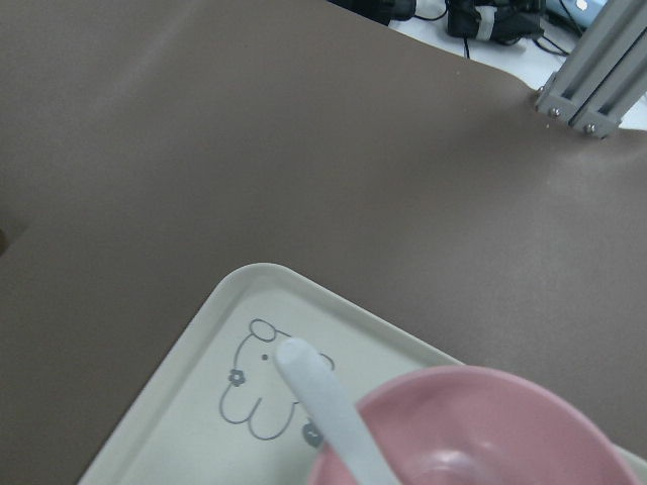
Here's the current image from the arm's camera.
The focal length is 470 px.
Who is nearer to the camera, the spot at pixel column 280, row 105 or the spot at pixel column 619, row 355?
the spot at pixel column 619, row 355
Depth reading at the spot at pixel column 314, row 256? A rough figure will do.
33 cm
Checking: how far is the spot at pixel column 464, row 288 from my camera right now? A rough figure will do.
33 cm
Is the spot at pixel column 390, row 111 more remote from the camera than the spot at pixel column 82, row 283? Reply YES or NO.
YES
Checking: how far is the spot at pixel column 429, row 76 from my camera right now? A rough figure will do.
43 cm
How long would a straight line from the spot at pixel column 390, row 111 to the spot at pixel column 429, row 76 be? A rough figure will do.
6 cm
